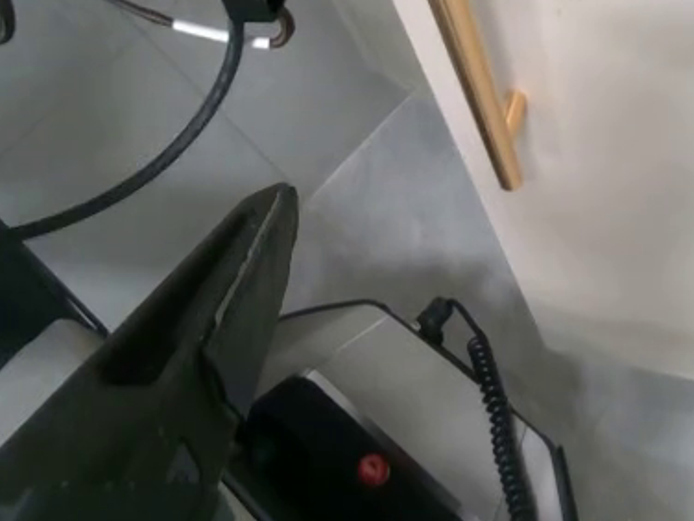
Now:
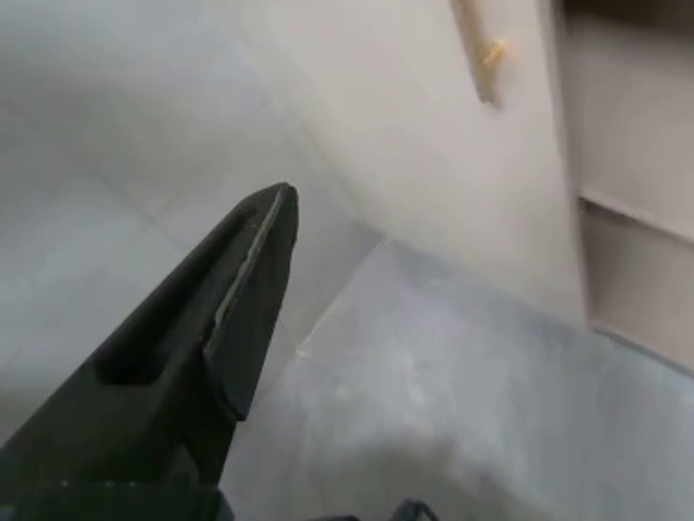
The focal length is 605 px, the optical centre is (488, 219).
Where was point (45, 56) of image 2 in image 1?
out of view
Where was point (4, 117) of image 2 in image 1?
out of view
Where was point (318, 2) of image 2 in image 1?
out of view
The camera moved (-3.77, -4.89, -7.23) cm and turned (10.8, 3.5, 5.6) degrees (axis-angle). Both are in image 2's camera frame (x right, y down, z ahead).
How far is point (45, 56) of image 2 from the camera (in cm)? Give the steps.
In image 1: out of view, so can't triangulate
Depth ≈ 52.4 cm
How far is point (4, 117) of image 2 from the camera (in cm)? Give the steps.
In image 1: out of view, so can't triangulate
Depth ≈ 52.5 cm
